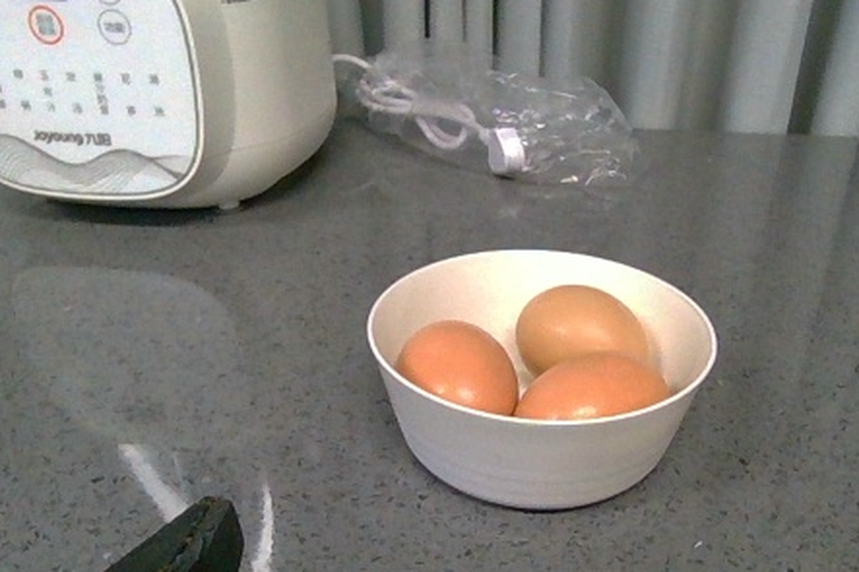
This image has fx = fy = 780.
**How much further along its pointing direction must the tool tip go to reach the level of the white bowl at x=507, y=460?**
10.6 centimeters

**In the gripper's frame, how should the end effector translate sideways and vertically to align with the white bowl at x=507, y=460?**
0.1 centimeters right, 7.4 centimeters down

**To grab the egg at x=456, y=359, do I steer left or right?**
left

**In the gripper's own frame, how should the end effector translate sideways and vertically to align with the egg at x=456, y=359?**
1.5 centimeters left, 6.1 centimeters down

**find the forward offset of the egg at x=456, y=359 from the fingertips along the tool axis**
14.4 centimeters

